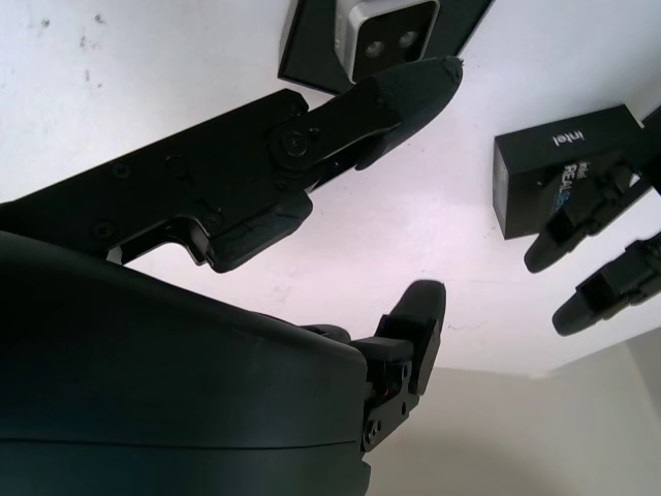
Q: In this picture, how far from the camera is the spot at x=618, y=205?
[A] 15.0 centimetres
[B] 25.7 centimetres
[C] 8.8 centimetres
A: B
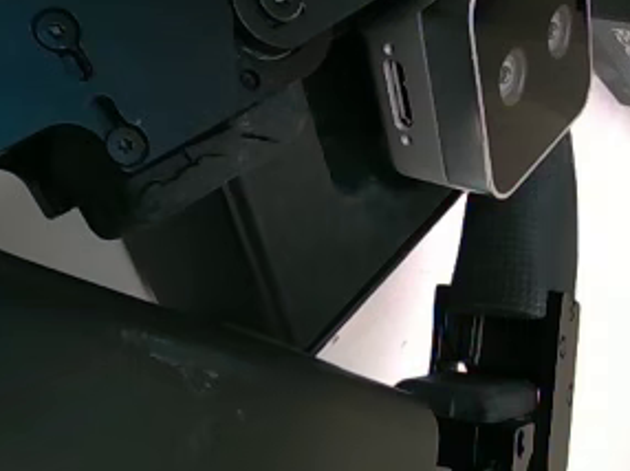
Q: In this picture, how far from the camera is the spot at x=135, y=75?
[A] 3.9 centimetres
[B] 8.0 centimetres
A: B
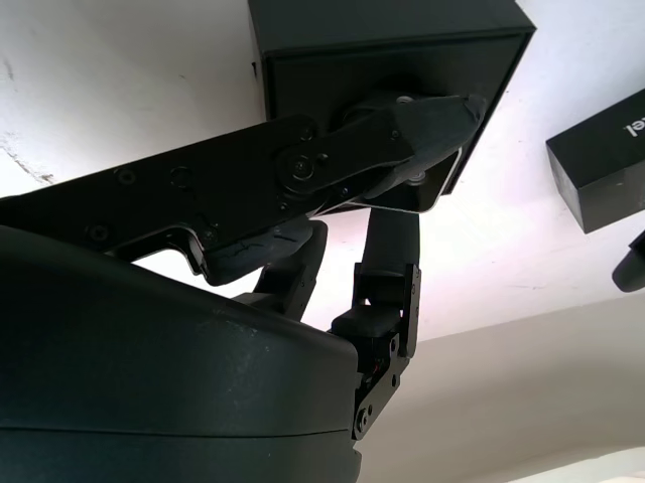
Q: In this picture, how far from the camera is the spot at x=595, y=403?
[A] 93.7 centimetres
[B] 176.4 centimetres
A: A
